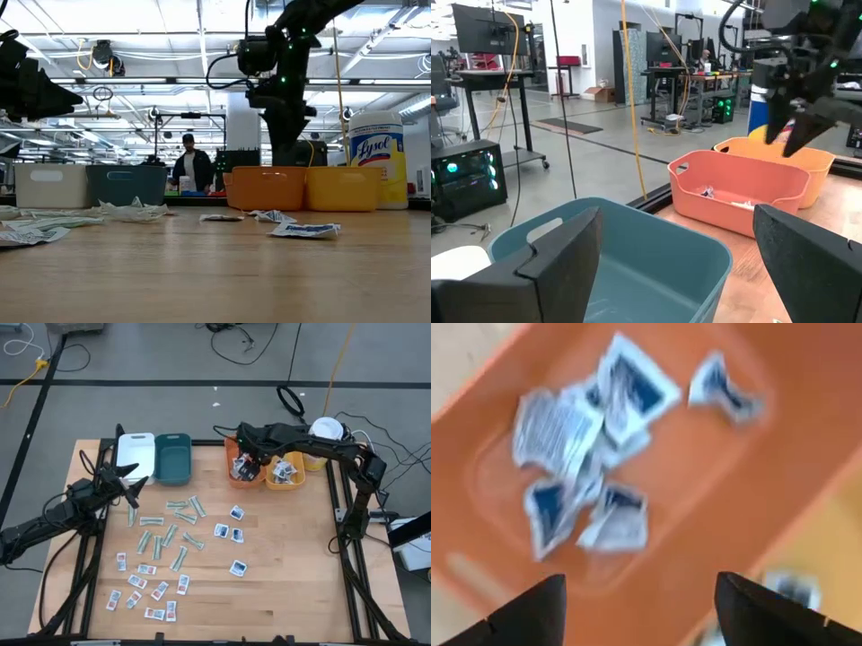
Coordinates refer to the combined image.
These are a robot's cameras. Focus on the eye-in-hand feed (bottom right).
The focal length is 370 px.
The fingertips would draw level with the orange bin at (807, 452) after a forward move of 82 millimeters.
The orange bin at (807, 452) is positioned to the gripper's right.
